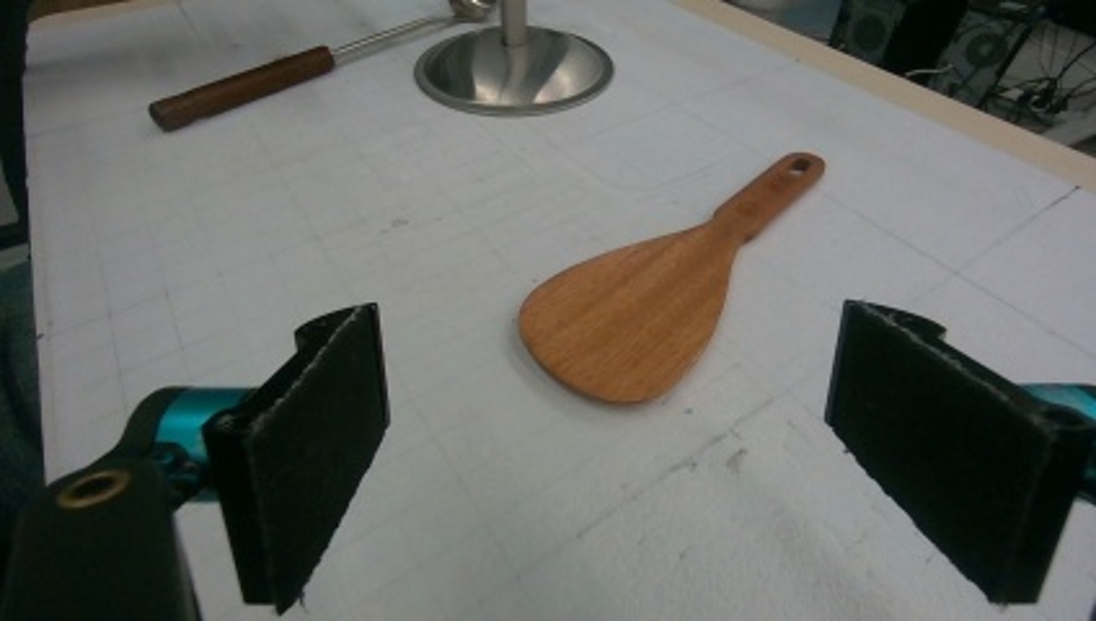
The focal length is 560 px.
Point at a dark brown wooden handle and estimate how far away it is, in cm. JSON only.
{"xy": [233, 91], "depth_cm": 37.3}
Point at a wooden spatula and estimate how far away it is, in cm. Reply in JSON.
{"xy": [619, 319], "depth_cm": 24.0}
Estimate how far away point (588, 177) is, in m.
0.325
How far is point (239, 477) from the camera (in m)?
0.061
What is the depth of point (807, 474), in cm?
20.0
